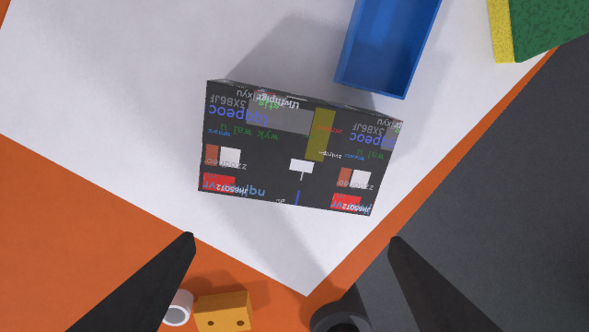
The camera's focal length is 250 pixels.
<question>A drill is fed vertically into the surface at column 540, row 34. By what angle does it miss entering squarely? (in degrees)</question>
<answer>0</answer>
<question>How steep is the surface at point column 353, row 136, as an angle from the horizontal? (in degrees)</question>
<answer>0</answer>
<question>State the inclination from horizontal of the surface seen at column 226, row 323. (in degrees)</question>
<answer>0</answer>
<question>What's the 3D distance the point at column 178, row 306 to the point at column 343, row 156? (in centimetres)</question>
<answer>27.8</answer>
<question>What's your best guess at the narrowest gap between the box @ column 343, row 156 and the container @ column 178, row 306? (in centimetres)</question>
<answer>18.2</answer>
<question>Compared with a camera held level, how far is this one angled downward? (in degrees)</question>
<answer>69</answer>
